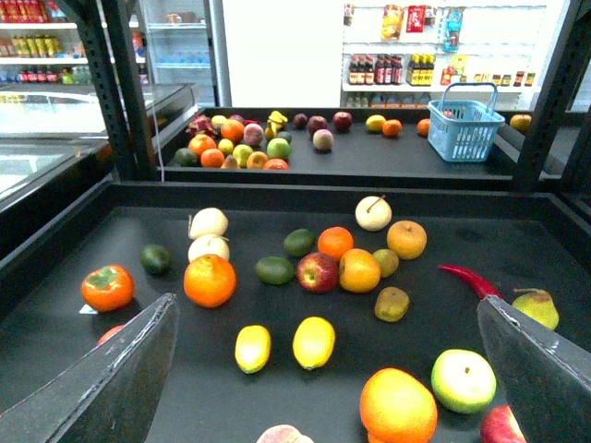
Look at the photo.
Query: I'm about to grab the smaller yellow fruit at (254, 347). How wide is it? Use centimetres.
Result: About 5.7 centimetres.
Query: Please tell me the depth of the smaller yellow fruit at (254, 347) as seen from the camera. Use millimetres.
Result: Looks like 573 millimetres.
